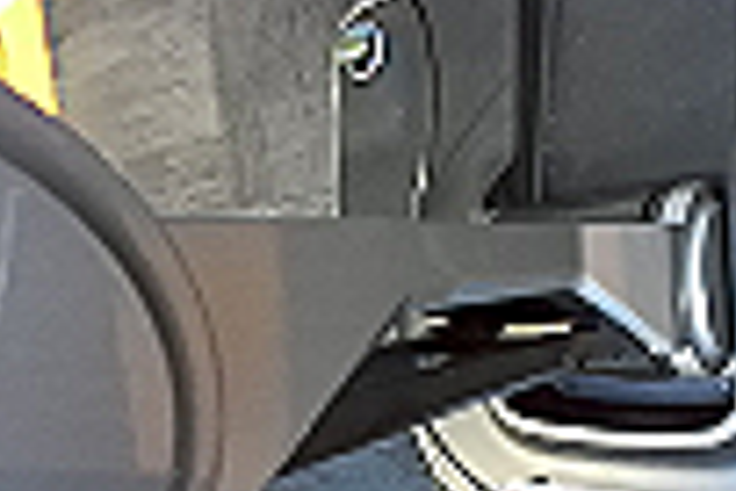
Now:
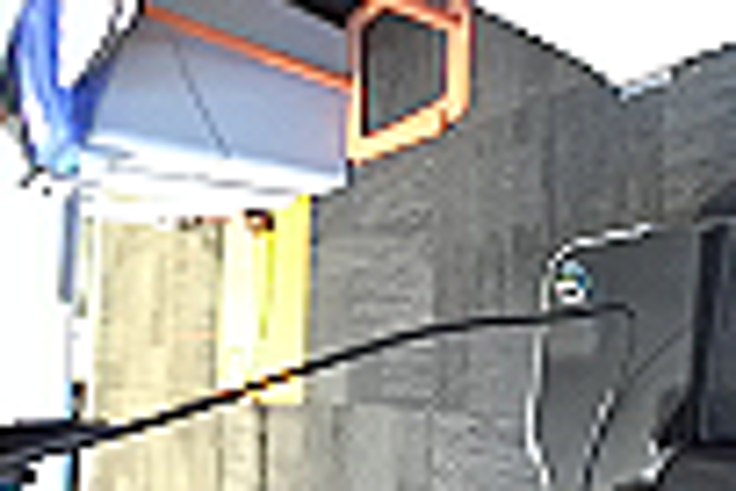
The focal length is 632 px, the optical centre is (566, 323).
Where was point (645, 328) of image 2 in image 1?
[458, 90]
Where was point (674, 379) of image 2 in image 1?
[499, 142]
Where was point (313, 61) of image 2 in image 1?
out of view
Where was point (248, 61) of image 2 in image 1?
out of view
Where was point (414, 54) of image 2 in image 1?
out of view
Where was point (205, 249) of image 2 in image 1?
out of view
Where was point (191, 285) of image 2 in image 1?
out of view
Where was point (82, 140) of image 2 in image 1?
out of view
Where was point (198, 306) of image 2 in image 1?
out of view
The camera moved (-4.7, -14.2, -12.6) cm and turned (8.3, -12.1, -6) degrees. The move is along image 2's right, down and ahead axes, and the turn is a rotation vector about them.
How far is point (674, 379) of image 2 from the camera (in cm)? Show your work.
Match in image 1: (499, 142)
Lens distortion: small
With the camera's turn undone = (499, 142) rotated by (-8.3, 12.1, 6) degrees = (647, 239)
Parallax in y = 239 − 379 = -140 px
Pixels from centre = 239 − 323 = -84 px
Depth = (focal length × move down − pixels from centre × move ahead) ÷ parallax = (632 × (-14.2) − (-84) × (-12.6)) ÷ (-140) = (-8974.4 − 1058.4) ÷ (-140) = -10032.8 ÷ (-140) = 71.7 cm
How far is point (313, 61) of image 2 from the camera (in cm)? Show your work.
Match in image 1: out of view, so can't triangulate
Depth ≈ 162.3 cm
